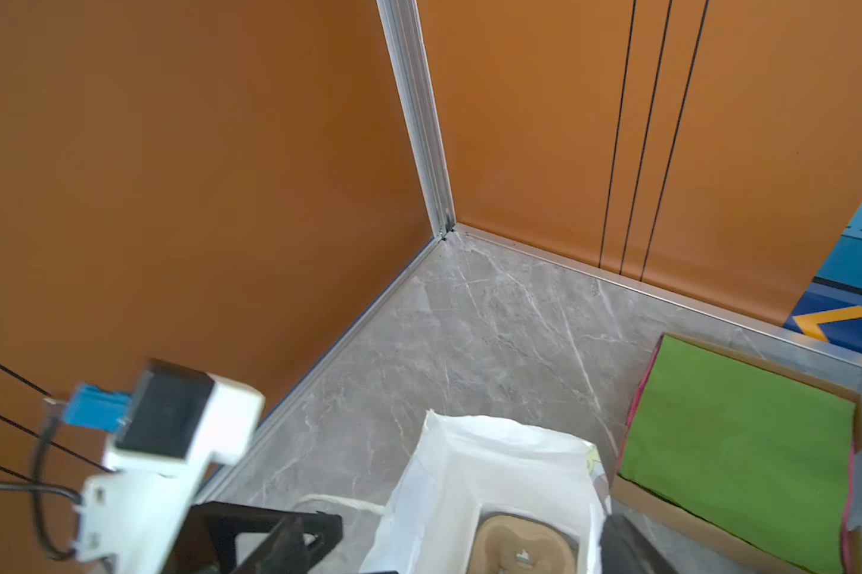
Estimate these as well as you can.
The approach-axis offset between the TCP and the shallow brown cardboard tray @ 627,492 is 25.0 cm.
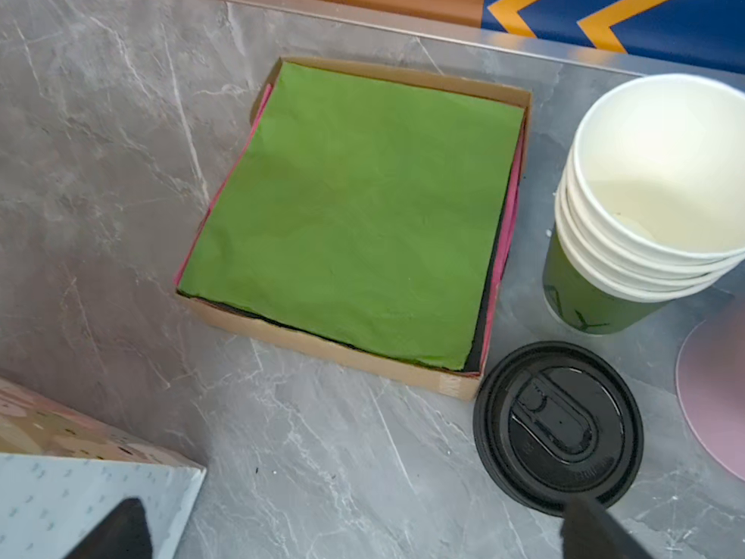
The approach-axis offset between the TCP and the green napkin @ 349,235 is 26.1 cm.
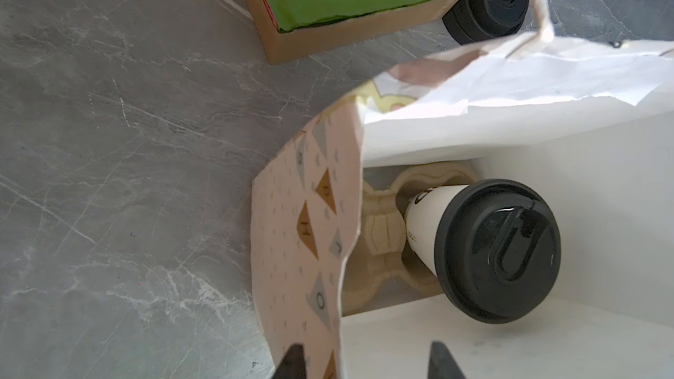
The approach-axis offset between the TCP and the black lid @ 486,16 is 34.6 cm.
